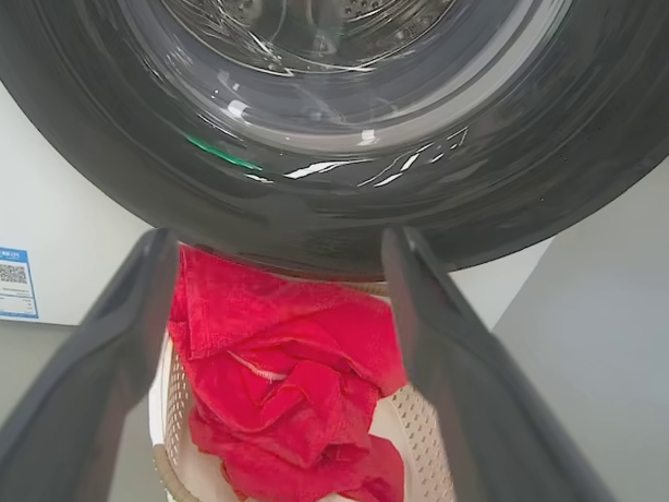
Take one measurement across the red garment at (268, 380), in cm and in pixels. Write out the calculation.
Physical span ~ 20.0 cm
Edge pixels: (186, 375), (398, 388)
Span in the image = sqrt((398 - 186)**2 + (388 - 375)**2) = 212 px
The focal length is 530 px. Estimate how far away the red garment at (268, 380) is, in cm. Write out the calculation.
Depth = focal length * physical span / span in the image = 530 * 20.0 / 212 = 50.0 cm
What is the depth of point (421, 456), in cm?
53.0
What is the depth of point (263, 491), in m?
0.466
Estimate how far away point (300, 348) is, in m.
0.496
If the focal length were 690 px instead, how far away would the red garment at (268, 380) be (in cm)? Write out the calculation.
Depth = focal length * physical span / span in the image = 690 * 20.0 / 212 = 65.1 cm
